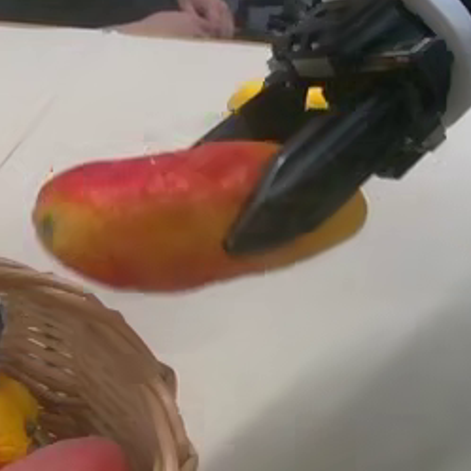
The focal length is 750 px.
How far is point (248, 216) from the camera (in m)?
0.220
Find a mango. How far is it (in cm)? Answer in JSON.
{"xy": [142, 224], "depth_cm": 21.5}
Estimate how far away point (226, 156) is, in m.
0.226
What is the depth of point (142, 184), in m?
0.218
